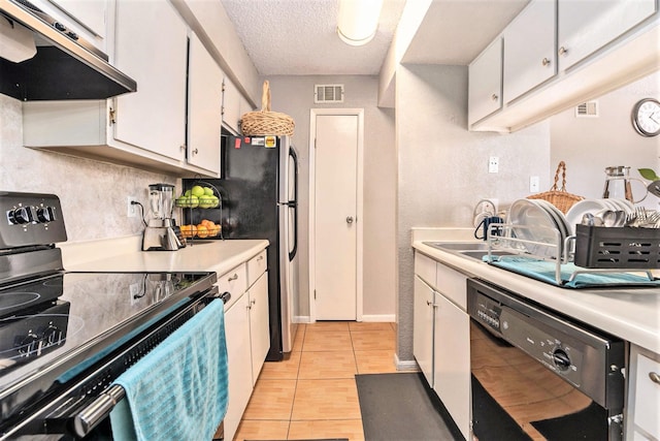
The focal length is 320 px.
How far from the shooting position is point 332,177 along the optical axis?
317cm

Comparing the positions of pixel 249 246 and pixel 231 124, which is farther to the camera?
pixel 231 124

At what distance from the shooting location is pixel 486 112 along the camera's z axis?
1.88 metres

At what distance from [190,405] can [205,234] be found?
1447 mm

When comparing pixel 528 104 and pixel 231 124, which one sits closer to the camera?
pixel 528 104

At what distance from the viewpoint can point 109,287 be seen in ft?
3.09

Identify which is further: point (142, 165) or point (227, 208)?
point (227, 208)

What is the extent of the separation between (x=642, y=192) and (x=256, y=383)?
291 centimetres

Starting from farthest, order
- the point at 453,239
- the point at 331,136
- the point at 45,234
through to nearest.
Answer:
the point at 331,136 → the point at 453,239 → the point at 45,234

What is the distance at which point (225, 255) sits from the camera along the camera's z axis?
59.9 inches

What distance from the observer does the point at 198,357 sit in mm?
869

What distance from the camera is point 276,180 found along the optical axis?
89.4 inches

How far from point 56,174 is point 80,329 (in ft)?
3.01

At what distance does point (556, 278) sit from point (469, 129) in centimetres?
155

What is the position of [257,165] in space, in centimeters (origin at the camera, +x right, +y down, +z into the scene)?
(-52, -39, 228)

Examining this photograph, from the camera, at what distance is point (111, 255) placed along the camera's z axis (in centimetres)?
148

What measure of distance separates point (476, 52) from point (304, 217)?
194 cm

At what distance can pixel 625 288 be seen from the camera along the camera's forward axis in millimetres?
816

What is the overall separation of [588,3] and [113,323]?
169 centimetres

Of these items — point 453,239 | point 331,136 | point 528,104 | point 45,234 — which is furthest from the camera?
point 331,136

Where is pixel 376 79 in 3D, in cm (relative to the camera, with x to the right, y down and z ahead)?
(46, -139, 314)

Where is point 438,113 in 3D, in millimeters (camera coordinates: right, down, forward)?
(744, -733, 2176)

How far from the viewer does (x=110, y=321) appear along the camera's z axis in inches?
25.9
